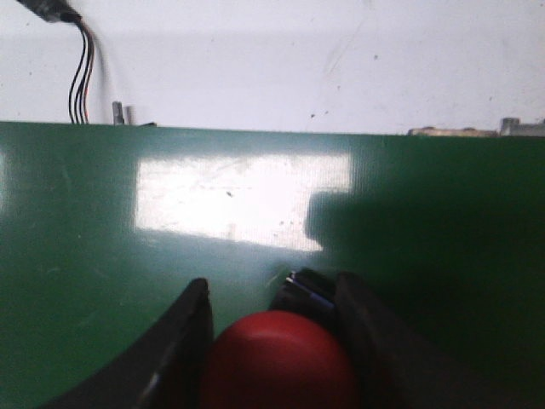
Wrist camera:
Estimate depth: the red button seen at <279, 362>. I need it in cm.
9.1 centimetres
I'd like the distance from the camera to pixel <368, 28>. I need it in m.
0.249 metres
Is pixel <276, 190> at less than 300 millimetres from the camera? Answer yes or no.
yes
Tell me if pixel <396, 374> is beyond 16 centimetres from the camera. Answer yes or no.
no
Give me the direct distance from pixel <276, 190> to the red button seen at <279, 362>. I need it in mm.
94 millimetres
